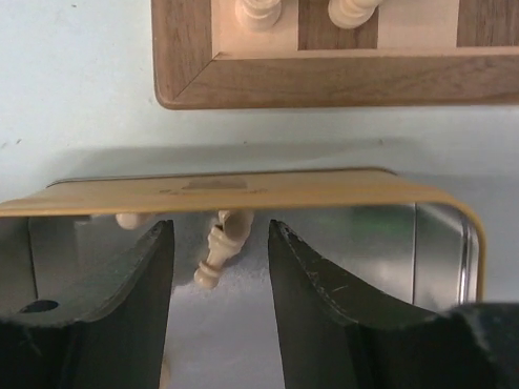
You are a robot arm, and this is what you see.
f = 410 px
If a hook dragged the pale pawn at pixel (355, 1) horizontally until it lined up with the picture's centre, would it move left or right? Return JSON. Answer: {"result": "left"}
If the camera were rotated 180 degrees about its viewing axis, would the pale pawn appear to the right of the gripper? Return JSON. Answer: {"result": "no"}
